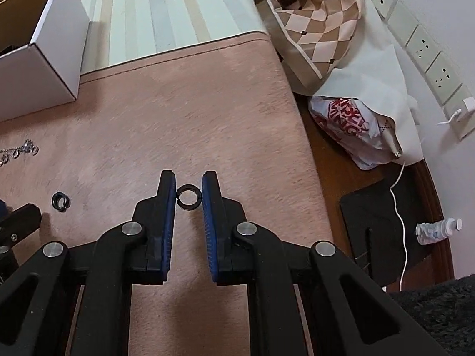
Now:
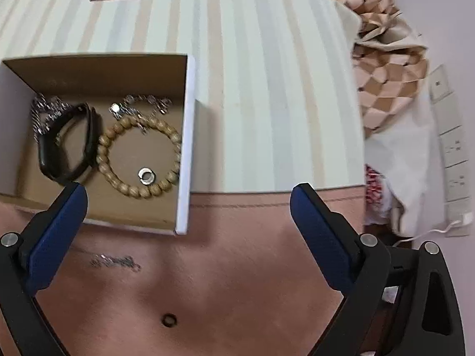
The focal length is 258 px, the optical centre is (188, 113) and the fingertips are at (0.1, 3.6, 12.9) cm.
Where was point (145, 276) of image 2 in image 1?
[41, 156]
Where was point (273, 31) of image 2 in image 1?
out of view
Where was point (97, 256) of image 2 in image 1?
[7, 151]
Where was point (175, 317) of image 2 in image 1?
[64, 196]
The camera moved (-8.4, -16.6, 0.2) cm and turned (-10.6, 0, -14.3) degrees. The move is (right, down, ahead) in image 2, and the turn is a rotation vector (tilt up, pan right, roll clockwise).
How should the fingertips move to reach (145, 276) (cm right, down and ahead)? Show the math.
Same point in image 1: (41, 156)
Lens distortion: too large to triangulate
Depth by eye: about 18.3 cm
Right of the camera: about -3.6 cm
Down from the camera: about 13.7 cm
From the fingertips = (right, down, depth) - fingertips = (-3.6, 13.7, 18.3) - (0.1, 3.6, 12.9) = (-3.7, 10.1, 5.4) cm
Between the fingers? no
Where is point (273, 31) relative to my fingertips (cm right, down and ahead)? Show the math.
Same point in image 1: out of view, so can't triangulate
Depth by eye: about 27.3 cm
Right of the camera: about 9.8 cm
Down from the camera: about -9.3 cm
From the fingertips = (right, down, depth) - fingertips = (9.8, -9.3, 27.3) - (0.1, 3.6, 12.9) = (9.7, -12.9, 14.4) cm
Between the fingers? no
